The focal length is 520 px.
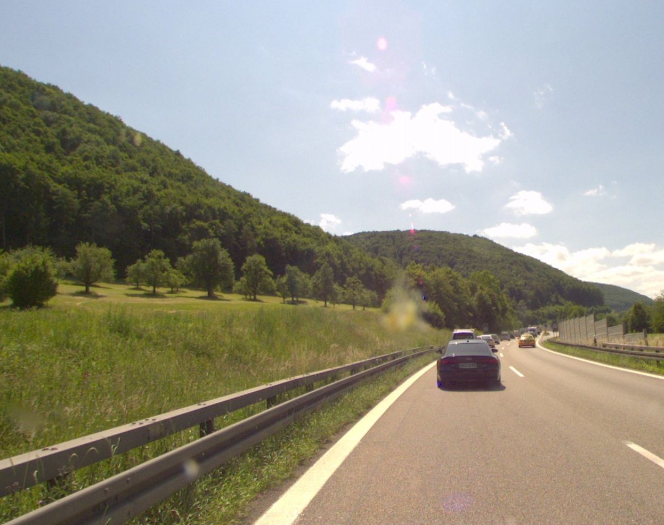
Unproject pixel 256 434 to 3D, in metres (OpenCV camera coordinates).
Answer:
(-0.79, 1.85, 5.66)

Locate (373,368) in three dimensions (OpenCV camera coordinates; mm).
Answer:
(1222, 2904, 14149)

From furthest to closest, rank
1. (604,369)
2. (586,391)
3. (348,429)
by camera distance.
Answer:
(604,369) → (586,391) → (348,429)

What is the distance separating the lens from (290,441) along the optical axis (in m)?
6.38

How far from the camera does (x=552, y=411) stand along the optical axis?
30.9 feet

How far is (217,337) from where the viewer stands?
19173 millimetres

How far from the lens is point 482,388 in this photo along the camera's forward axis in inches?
549

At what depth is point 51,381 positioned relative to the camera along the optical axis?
8.75 metres

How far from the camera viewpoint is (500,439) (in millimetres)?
6954

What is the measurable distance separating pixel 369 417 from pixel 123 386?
4.45 metres

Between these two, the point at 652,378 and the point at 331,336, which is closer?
the point at 652,378

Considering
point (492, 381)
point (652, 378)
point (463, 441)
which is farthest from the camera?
point (652, 378)

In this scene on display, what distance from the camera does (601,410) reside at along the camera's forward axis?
9.13 m

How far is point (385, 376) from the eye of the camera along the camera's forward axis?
13.8 metres

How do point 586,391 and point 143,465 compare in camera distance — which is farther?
point 586,391

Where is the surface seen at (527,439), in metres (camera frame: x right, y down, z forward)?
(2.80, 2.49, 6.81)

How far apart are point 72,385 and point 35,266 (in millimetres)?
71413

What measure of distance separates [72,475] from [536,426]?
22.2 feet

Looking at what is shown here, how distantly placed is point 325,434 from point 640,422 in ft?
17.5

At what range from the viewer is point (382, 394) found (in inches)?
503

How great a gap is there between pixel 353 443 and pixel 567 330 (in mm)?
55235

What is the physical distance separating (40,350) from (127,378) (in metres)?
2.32
